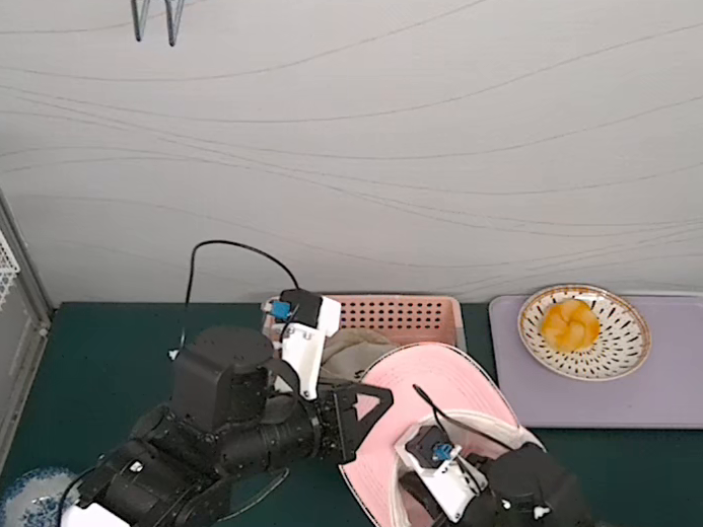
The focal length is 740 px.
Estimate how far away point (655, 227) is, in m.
1.169
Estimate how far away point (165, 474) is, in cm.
51.6
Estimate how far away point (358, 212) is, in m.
1.145
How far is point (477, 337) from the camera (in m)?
1.226
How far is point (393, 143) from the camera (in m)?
1.038
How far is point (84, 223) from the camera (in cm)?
113.5
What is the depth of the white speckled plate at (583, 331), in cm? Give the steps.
Physical span ≈ 20.1 cm
Opposite edges: (518, 331), (648, 331)
Span in pixels = 648 - 518 = 130 px
Depth = focal length * physical span / span in pixels = 740 * 20.1 / 130 = 114.4 cm
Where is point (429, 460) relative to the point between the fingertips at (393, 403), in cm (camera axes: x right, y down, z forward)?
3.1, 4.9, -4.1
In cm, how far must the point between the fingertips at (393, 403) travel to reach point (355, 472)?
7.6
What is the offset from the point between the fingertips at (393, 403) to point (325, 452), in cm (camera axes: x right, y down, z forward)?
-6.0, 3.8, -7.2
